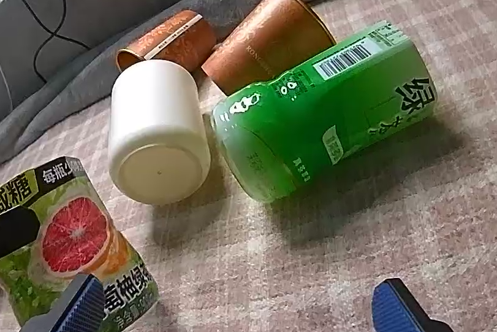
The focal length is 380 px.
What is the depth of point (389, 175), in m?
0.194
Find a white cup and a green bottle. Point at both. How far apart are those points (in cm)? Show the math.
White cup: pixel (159, 160), depth: about 23.2 cm
Green bottle: pixel (282, 129), depth: about 18.1 cm
Difference in the image plane: about 7.1 cm
Depth difference = 23.2 - 18.1 = 5.1 cm
Total distance = sqrt(difference in the image plane^2 + depth difference^2) = sqrt(7.1^2 + 5.1^2) = 8.7 cm
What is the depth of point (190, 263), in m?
0.229
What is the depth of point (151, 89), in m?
0.253
